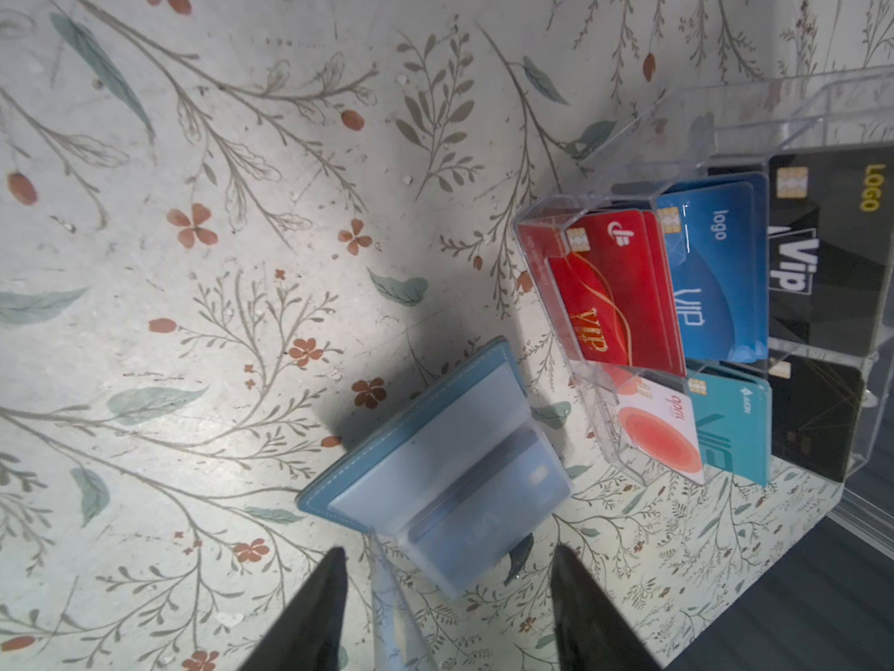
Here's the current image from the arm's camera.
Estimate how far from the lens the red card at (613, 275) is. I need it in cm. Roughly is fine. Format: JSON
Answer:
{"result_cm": 17}
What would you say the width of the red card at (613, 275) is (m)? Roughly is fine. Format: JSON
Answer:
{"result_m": 0.05}
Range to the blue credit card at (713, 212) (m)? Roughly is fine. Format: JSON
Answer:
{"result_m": 0.14}
